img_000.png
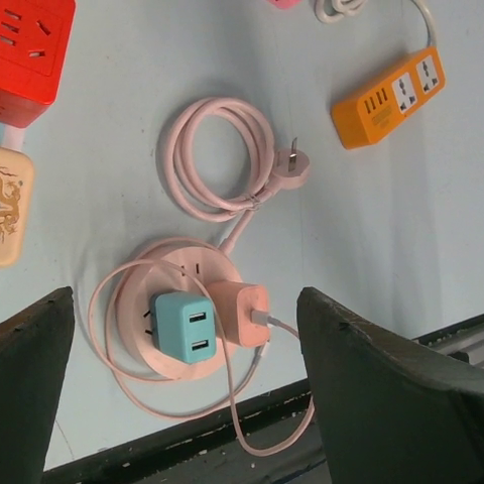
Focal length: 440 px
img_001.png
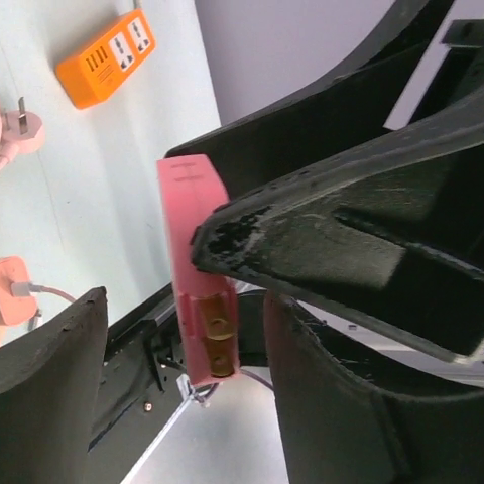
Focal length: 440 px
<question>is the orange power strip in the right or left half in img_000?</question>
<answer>right</answer>
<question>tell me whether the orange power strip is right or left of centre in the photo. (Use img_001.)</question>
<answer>left</answer>
